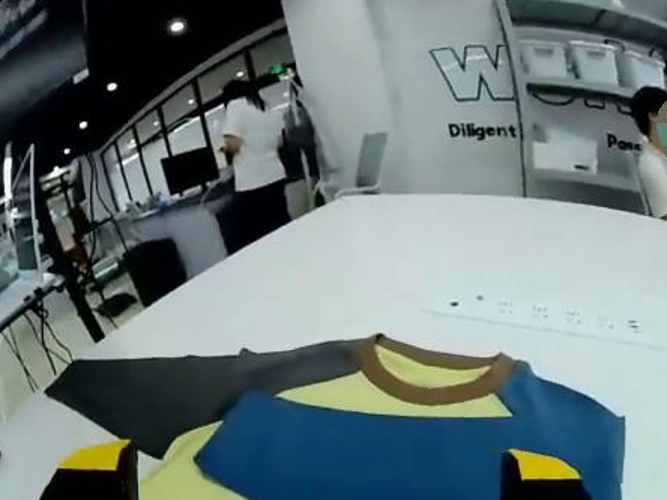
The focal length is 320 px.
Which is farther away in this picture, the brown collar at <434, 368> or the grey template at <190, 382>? The grey template
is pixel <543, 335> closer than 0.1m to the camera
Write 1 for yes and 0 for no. 0
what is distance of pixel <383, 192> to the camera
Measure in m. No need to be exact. 2.49m
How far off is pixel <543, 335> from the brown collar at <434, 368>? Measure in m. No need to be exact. 0.13m
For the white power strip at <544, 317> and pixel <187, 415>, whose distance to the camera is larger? The white power strip at <544, 317>
